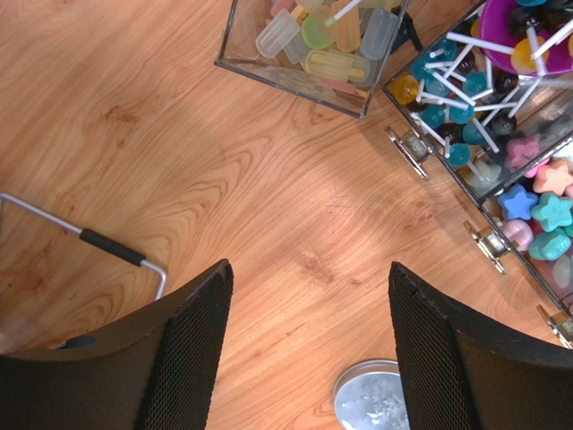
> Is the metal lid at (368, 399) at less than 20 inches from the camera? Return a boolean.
true
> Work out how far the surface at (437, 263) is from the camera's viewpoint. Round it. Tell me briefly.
It's 11 inches away.
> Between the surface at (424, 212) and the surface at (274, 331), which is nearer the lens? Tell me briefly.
The nearer one is the surface at (424, 212).
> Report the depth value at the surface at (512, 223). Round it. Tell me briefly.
The camera is 9 inches from the surface at (512, 223).
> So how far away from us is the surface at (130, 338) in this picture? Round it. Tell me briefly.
Maybe 3 inches.
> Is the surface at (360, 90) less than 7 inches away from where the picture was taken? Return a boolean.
false
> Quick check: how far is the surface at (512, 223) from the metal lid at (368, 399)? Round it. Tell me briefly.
Somewhere around 7 inches.
